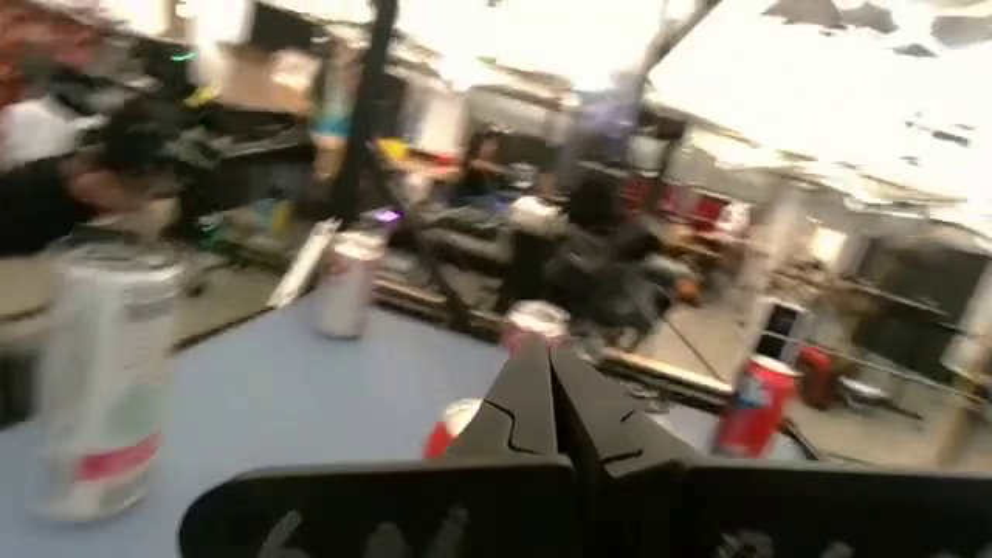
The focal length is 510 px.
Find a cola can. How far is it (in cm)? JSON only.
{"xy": [357, 250], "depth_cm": 59.6}
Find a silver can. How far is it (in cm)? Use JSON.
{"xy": [104, 357], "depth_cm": 25.9}
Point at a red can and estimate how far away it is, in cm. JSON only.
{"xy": [766, 378], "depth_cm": 58.7}
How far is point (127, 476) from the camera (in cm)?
28.9
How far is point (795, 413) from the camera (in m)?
3.502
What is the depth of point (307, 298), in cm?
71.5
